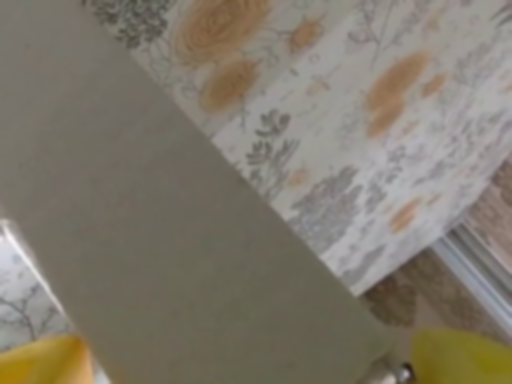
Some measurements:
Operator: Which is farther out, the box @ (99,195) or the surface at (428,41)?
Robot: surface at (428,41)
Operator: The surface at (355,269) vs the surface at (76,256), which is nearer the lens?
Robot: surface at (76,256)
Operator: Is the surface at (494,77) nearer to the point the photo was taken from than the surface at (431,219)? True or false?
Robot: True
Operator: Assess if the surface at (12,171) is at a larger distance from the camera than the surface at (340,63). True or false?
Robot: False
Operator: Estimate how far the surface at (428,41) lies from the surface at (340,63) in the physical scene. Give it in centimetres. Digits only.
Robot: 7.2
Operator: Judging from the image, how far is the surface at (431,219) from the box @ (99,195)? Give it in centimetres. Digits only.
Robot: 70.2
